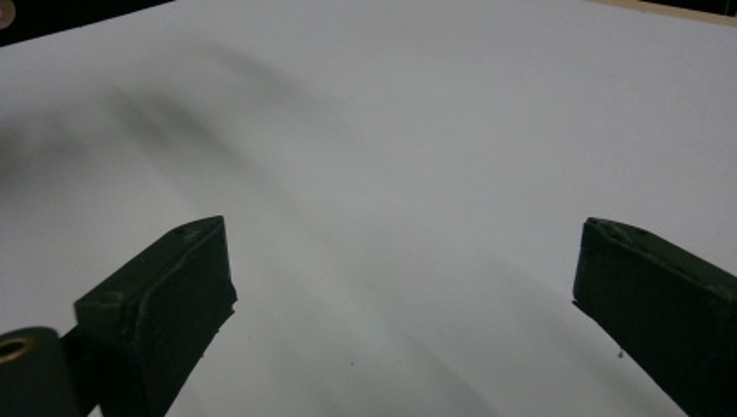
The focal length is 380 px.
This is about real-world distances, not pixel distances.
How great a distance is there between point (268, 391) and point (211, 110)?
199 millimetres

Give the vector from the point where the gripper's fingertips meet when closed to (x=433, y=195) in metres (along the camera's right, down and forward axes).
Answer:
(0.024, -0.013, 0.078)

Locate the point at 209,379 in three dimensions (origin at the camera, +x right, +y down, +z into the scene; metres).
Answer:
(-0.056, 0.061, 0.132)

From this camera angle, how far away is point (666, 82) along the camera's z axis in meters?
0.252

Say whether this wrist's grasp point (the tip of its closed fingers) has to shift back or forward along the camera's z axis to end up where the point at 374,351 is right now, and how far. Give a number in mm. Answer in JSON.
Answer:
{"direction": "forward", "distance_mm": 24}

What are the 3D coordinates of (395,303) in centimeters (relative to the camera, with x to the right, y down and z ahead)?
(1.1, 3.8, 14.9)

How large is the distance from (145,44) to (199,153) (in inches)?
7.83

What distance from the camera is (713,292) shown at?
60 mm

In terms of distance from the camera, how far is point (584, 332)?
13.6 centimetres

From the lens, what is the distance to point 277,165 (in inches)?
8.38

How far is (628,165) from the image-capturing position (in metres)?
0.197

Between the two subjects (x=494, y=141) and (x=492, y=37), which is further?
(x=492, y=37)

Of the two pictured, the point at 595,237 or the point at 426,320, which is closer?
the point at 595,237

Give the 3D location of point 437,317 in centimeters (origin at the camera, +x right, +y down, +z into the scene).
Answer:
(2.6, 4.2, 14.4)

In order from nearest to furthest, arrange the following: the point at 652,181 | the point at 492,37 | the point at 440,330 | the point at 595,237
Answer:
the point at 595,237 < the point at 440,330 < the point at 652,181 < the point at 492,37

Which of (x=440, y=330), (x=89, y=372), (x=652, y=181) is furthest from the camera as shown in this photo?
(x=652, y=181)

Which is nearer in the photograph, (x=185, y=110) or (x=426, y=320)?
(x=426, y=320)

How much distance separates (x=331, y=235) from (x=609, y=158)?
6.08 inches

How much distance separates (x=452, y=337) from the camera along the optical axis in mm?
138

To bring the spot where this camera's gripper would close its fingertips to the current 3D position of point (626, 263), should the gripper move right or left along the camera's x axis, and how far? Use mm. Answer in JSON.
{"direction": "right", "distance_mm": 42}

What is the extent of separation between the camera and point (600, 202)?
7.10 inches

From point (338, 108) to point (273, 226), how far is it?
10.7 centimetres

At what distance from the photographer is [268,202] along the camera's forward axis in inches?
7.60

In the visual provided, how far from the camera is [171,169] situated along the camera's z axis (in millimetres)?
216

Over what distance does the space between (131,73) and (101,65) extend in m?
0.038

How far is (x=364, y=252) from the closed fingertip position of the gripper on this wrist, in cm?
5.7

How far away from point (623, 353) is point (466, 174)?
104 mm
